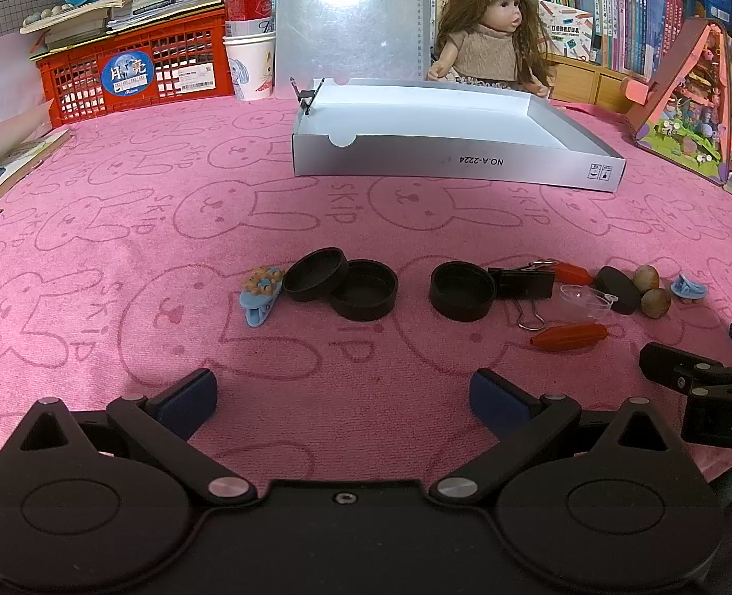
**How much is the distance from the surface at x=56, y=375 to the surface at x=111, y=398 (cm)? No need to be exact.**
About 4 cm apart.

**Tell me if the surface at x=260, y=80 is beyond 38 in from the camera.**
no

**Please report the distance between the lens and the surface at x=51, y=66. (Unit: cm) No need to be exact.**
42 cm or so.

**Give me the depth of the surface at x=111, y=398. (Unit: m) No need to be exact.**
It's about 0.14 m away.

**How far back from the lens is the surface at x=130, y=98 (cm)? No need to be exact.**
I'd say 49 cm.

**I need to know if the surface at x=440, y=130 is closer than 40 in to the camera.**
yes

